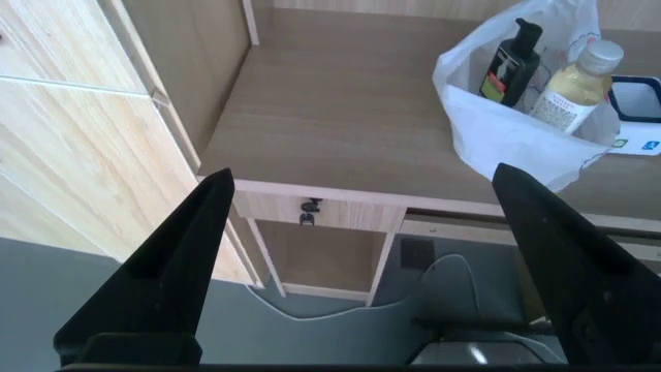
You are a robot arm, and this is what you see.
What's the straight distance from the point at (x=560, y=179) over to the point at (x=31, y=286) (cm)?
~154.3 cm.
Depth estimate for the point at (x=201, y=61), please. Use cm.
~53.2 cm.
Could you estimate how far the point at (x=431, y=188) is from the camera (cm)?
~49.3 cm.
